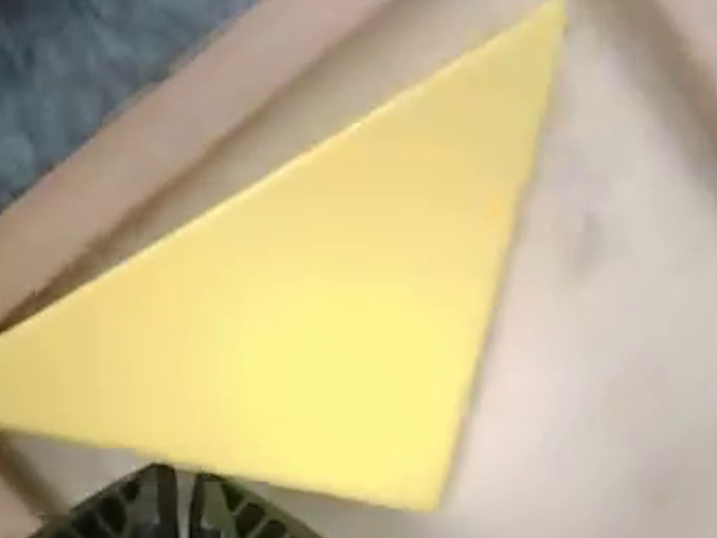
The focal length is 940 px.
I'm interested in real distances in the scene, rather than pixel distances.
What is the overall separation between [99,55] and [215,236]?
31 mm

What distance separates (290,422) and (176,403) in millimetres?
15

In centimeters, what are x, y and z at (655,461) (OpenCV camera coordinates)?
(4.2, 2.8, 13.8)

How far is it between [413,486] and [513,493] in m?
0.02

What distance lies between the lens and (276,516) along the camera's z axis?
0.349ft

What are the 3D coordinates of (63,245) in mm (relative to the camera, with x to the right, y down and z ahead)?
(-36, -3, 114)

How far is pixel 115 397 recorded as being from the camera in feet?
0.37

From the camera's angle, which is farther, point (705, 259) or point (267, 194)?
point (705, 259)

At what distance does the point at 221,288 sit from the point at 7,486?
38mm

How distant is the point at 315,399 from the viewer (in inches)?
4.70

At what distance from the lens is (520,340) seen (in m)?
0.13

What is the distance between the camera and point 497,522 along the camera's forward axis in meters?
0.13

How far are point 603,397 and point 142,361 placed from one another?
0.07m

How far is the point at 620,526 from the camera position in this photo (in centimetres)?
13.7

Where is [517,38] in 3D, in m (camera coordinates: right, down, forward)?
(0.020, -0.029, 0.126)

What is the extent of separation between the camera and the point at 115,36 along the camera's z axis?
0.12 metres

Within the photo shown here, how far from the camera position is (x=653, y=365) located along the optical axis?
138mm

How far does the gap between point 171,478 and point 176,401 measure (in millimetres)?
10

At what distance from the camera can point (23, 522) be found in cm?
11.5

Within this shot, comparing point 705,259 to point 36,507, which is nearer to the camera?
point 36,507
